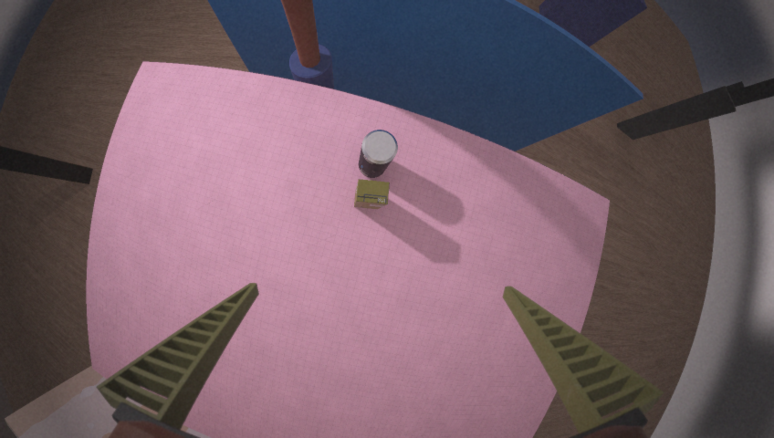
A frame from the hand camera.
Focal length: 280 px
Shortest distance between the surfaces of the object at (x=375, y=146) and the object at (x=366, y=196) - 2.6 centimetres
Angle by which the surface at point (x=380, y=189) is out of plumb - 90 deg
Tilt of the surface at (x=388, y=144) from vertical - 90 deg
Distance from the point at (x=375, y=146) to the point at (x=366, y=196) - 7.5 centimetres
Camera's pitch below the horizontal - 82 deg
